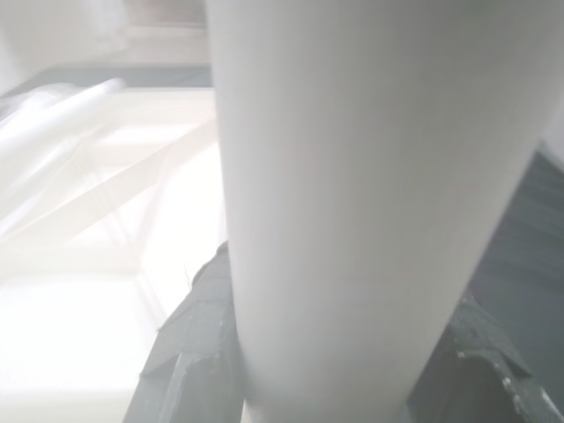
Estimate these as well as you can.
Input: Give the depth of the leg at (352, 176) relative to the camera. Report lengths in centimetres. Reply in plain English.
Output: Maybe 4.5 cm.
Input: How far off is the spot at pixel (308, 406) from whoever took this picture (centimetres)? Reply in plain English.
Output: It's 6.1 cm away.
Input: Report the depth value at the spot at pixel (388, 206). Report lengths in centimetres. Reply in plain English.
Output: I'd estimate 4.6 cm.
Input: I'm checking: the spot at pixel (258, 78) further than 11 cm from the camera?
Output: No.
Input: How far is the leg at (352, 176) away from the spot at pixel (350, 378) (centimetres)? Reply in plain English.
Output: Just about 3.3 cm.
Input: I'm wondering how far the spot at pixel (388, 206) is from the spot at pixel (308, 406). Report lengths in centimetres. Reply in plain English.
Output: Around 3.9 cm.
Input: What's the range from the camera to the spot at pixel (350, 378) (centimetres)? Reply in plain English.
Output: Roughly 5.7 cm from the viewpoint.
